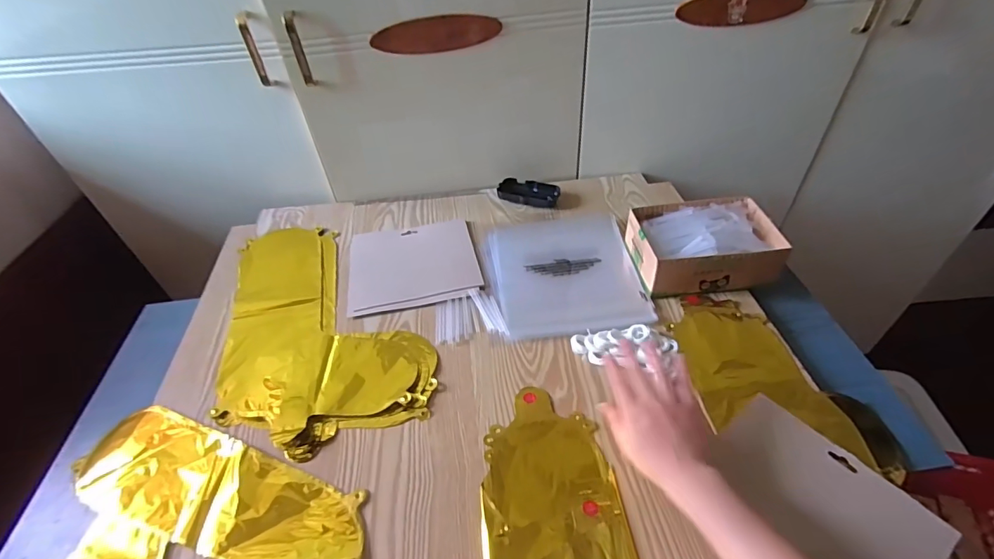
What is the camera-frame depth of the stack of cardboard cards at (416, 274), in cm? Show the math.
Edge pixels: (348, 280), (477, 257)
Real span parallel to the image plane ≈ 20.4 cm
Span in the image = √((477 - 348)² + (280 - 257)²) = 131 px
Focal length ≈ 460 px
Distance from the camera = focal length · real span / span in the image = 460 · 20.4 / 131 = 71.6 cm
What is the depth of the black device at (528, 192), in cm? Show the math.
Edge pixels: (497, 187), (558, 199)
Real span parallel to the image plane ≈ 11.1 cm
Span in the image = √((558 - 497)² + (199 - 187)²) = 62 px
Distance from the camera = focal length · real span / span in the image = 460 · 11.1 / 62 = 82.4 cm
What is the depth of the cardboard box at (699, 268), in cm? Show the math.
Edge pixels: (629, 255), (787, 240)
Real span parallel to the image plane ≈ 22.5 cm
Span in the image = √((787 - 629)² + (255 - 240)²) = 159 px
Distance from the camera = focal length · real span / span in the image = 460 · 22.5 / 159 = 65.1 cm
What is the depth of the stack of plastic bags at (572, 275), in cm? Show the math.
Edge pixels: (494, 289), (635, 268)
Real span parallel to the image plane ≈ 21.4 cm
Span in the image = √((635 - 494)² + (289 - 268)²) = 143 px
Distance from the camera = focal length · real span / span in the image = 460 · 21.4 / 143 = 68.8 cm
